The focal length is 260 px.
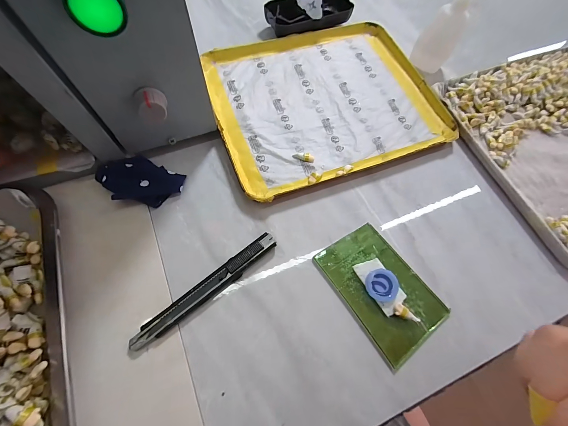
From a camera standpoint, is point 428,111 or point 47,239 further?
point 428,111

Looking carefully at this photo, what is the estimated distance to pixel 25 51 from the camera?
14.9 cm

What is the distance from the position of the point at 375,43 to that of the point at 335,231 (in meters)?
0.266

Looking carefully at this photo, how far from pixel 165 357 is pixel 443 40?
427 millimetres

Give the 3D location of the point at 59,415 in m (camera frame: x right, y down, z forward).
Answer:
(-0.144, 0.130, 0.167)

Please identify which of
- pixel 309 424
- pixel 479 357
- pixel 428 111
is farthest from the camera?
pixel 428 111

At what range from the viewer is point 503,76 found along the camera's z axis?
12.11 inches

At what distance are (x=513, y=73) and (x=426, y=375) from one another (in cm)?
35.3

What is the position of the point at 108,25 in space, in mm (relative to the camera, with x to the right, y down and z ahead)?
(-97, -103, 143)

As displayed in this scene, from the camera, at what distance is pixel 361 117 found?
0.964ft

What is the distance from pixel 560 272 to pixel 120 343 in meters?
0.385

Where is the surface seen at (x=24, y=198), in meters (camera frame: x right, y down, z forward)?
(-0.216, -0.012, 0.216)

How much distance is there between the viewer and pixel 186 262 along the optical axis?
22.5cm

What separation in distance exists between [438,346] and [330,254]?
11.2cm

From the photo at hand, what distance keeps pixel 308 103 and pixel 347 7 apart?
152 millimetres

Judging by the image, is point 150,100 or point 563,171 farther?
point 563,171

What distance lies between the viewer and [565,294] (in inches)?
9.18

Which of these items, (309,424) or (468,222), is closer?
(309,424)

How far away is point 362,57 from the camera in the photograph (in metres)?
0.328

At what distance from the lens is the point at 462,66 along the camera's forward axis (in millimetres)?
335

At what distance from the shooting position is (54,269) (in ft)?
0.650

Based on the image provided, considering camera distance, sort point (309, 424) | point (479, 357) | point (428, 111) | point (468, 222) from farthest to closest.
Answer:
1. point (428, 111)
2. point (468, 222)
3. point (479, 357)
4. point (309, 424)

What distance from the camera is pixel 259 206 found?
9.77 inches
